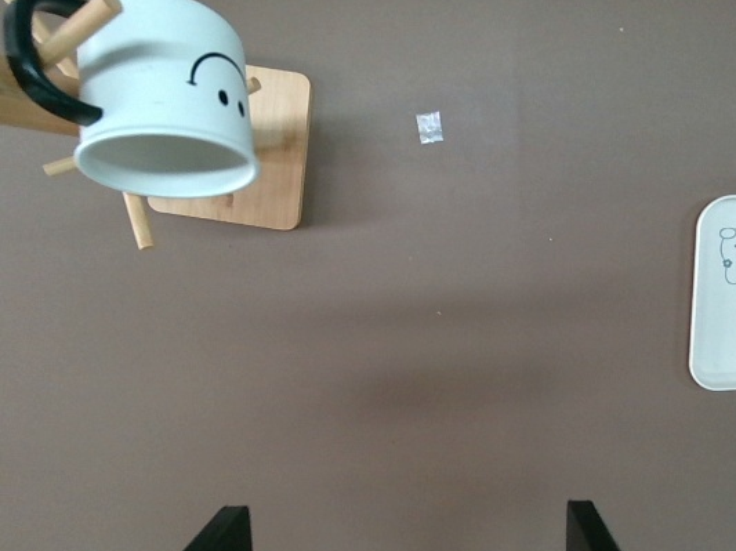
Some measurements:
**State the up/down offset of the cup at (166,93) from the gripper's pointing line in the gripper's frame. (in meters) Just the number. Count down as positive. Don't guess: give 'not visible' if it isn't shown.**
-0.160

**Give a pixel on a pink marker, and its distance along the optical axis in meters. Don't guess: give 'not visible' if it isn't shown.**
not visible

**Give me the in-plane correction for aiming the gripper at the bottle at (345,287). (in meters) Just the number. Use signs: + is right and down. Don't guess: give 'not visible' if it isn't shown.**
not visible

